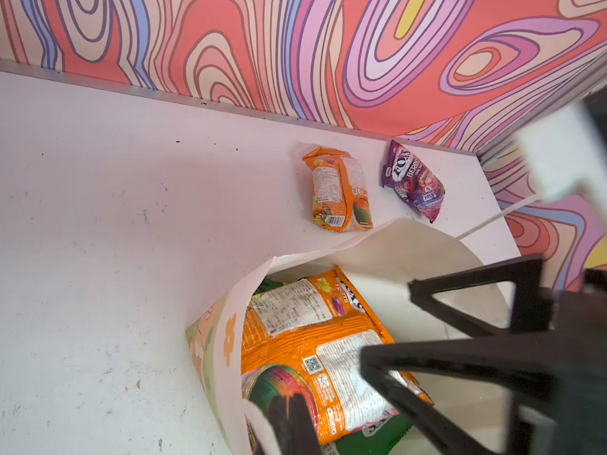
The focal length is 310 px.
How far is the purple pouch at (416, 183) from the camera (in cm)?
59.8
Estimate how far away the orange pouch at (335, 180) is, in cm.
53.8
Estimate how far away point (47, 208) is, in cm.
38.2
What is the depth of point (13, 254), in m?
0.35
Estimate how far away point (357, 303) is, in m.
0.27
